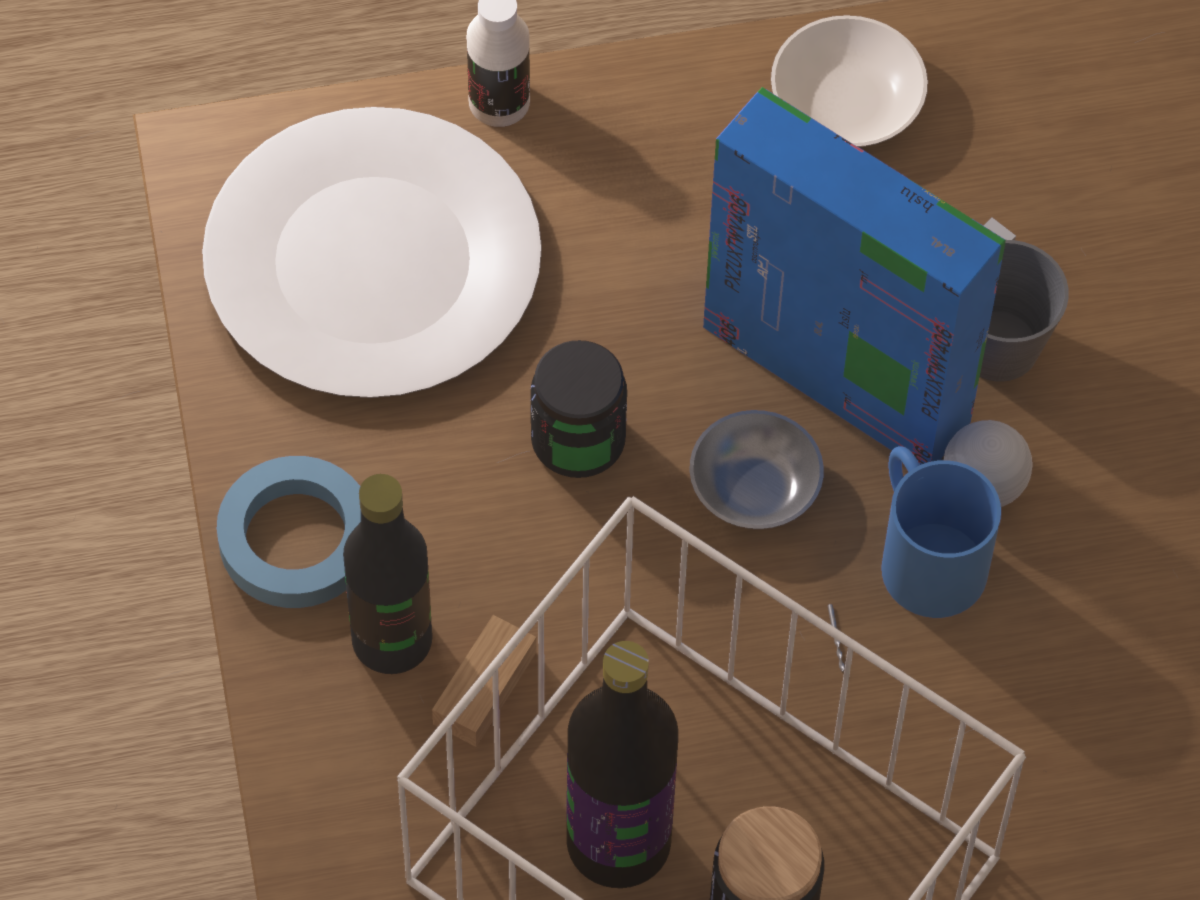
which one closer to camera, point [238, 89] or the block at [473, 668]? Reply in plain English. -> Comparing point [238, 89] and the block at [473, 668], the smaller distance from the camera belongs to the block at [473, 668].
What is the Euclidean distance between the bottle at [387, 582] and point [364, 230], in feet? Reply in plain English. -> From the bottle at [387, 582] to point [364, 230] it is 1.3 ft.
What is the true 3D distance from the plate at [371, 251] to the block at [473, 668], in feet? Reply in plain English. -> The segment joining the plate at [371, 251] and the block at [473, 668] has a length of 1.2 ft.
Looking at this photo, would you say the bottle at [387, 582] is nearer to the camera than point [56, 881]? -> Yes
Guess how far the plate at [371, 251] is from the lens. Measure in feet. Reply in plain English. -> The distance from the camera to the plate at [371, 251] is 10.2 ft.
Roughly how far is point [56, 881] from point [866, 164] in the actual scene, in feet? Reply in plain English. -> Point [56, 881] and point [866, 164] sit about 4.3 ft from each other.
